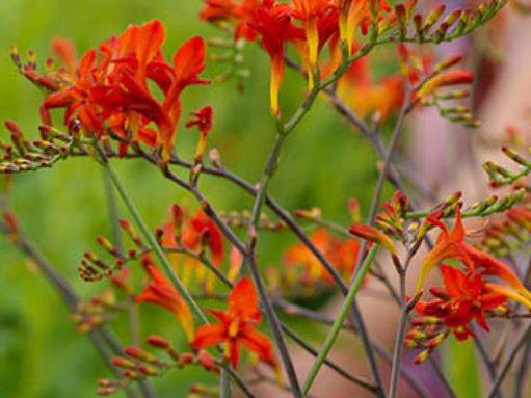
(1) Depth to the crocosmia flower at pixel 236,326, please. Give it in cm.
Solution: It's 123cm away.
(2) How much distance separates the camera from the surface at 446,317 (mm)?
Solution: Looks like 1195mm.
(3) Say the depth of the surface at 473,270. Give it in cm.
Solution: Its depth is about 120cm.
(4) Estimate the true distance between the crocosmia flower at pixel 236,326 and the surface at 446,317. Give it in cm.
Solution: 12cm or so.
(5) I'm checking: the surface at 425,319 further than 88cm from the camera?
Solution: yes
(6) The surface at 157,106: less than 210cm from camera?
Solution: yes
